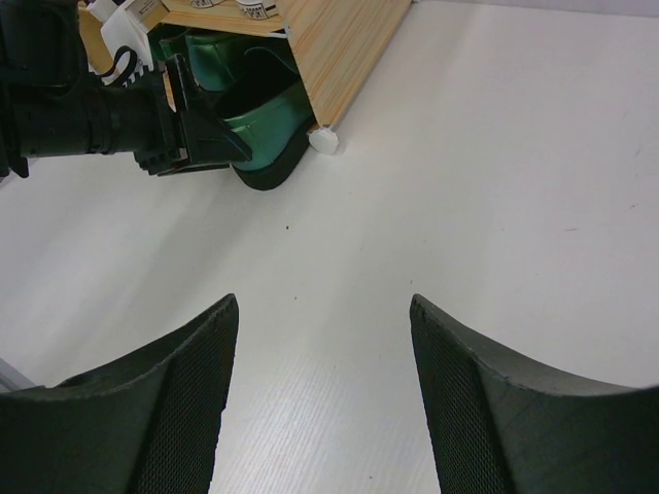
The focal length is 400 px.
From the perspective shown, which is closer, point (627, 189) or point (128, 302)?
point (627, 189)

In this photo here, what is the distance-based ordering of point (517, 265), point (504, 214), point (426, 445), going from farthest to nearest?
point (504, 214) > point (517, 265) > point (426, 445)

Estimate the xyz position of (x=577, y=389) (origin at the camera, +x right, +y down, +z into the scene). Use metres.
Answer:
(0.040, 0.023, 0.064)

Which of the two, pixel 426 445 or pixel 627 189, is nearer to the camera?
pixel 426 445

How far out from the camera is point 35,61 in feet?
0.893

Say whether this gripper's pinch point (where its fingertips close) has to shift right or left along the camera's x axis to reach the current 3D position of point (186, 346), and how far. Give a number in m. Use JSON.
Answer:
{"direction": "left", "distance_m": 0.032}

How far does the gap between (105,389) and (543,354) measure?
363mm

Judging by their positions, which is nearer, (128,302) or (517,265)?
(517,265)

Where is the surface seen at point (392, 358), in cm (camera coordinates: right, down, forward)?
(6.0, 10.2, 37.1)

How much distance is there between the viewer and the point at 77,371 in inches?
17.25

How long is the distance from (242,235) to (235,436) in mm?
216

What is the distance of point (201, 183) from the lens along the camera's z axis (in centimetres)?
52.6

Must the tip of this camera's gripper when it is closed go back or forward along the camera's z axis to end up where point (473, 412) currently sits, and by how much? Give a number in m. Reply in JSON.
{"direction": "back", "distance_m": 0.064}

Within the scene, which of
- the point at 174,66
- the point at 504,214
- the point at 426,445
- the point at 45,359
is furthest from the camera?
the point at 45,359

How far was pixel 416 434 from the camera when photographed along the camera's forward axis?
338mm

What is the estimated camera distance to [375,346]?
38.0 cm

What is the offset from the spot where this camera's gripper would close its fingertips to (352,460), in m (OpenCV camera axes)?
(0.023, 0.160, 0.191)

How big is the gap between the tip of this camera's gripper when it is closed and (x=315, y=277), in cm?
27.8

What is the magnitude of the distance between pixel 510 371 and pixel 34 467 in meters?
0.079

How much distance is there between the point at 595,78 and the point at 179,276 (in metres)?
0.536

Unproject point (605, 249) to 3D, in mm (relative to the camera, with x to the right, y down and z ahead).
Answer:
(261, 1, 373)

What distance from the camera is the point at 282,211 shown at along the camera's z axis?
0.476 m

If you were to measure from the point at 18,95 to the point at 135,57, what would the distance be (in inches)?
4.74

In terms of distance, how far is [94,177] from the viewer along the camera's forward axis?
580 mm

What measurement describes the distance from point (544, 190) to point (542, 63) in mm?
190

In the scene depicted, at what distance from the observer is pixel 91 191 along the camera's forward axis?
0.567 meters

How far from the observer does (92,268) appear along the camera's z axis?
0.502 meters
